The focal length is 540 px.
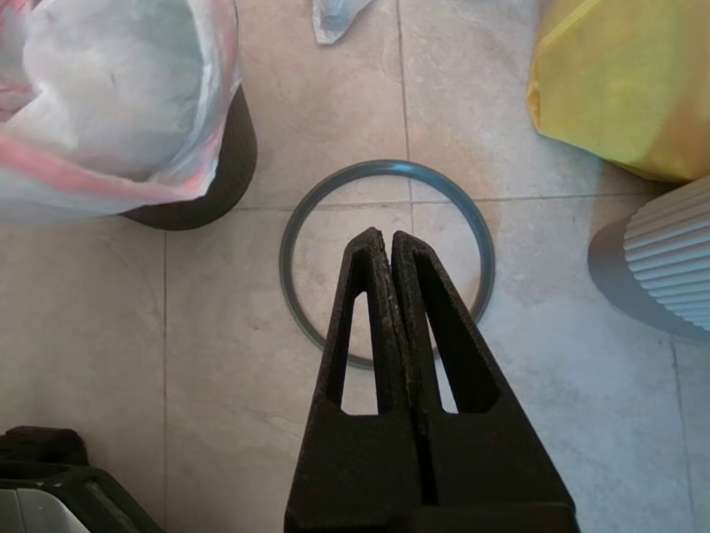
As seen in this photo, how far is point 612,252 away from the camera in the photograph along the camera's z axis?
58.3 centimetres

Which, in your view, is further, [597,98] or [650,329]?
[650,329]

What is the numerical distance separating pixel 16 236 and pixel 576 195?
2.249 feet

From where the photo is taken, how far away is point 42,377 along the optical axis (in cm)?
62.3

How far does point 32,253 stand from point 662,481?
31.23 inches

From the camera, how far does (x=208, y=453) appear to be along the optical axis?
0.614 meters

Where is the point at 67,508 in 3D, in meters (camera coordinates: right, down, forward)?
(-0.204, 0.171, 0.372)

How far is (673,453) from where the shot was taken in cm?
62.1

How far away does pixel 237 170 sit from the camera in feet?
1.942

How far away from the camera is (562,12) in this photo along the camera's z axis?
57.7cm

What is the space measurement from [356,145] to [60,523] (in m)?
0.487

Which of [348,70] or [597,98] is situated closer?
[597,98]

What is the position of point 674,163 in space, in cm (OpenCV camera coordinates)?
(31.6, -10.3, 53.3)

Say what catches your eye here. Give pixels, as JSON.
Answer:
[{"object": "bin", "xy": [225, 168]}, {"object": "loose hoop", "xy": [387, 168]}]

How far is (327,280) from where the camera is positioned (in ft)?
2.120

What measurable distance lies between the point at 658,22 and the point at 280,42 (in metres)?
0.419

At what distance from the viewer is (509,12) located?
677 millimetres
